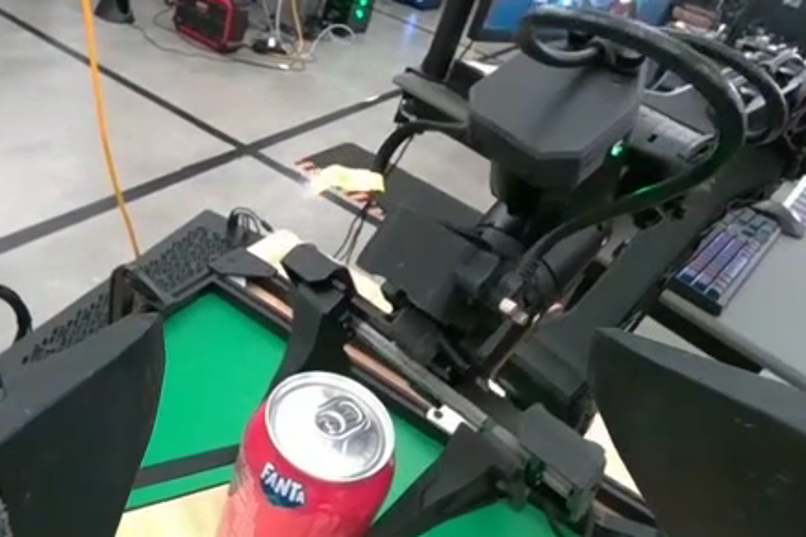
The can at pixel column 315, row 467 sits 220mm from the camera.
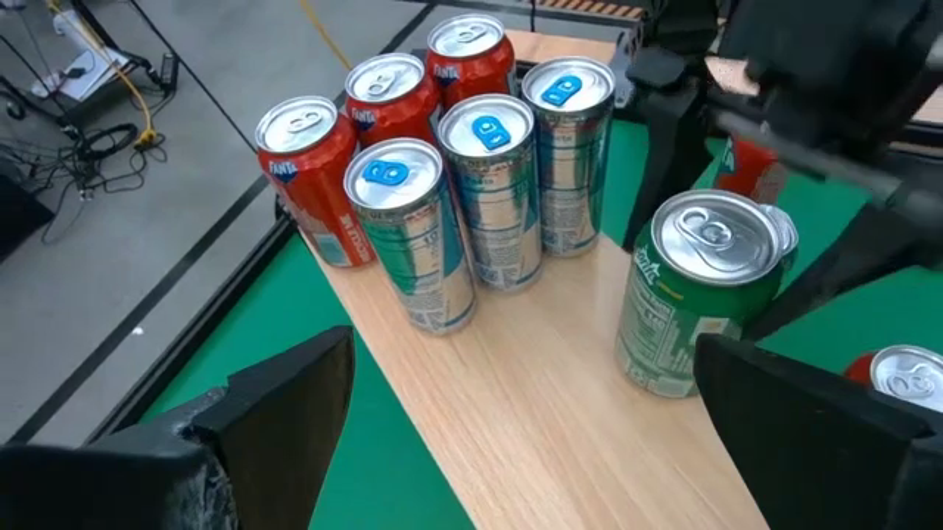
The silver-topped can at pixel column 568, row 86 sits 267mm from the camera.
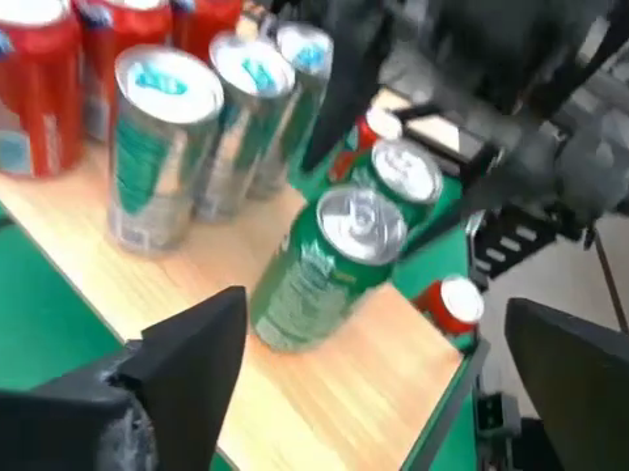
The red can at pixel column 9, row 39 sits 211mm from the camera.
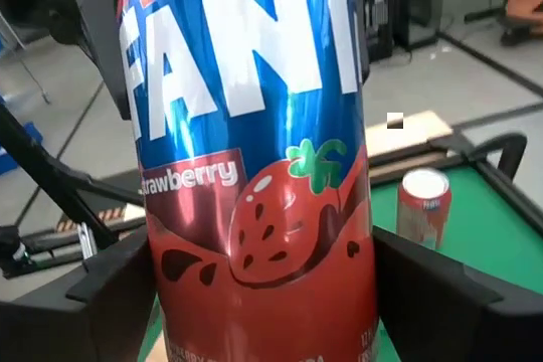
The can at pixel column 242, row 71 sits 71mm from the camera.
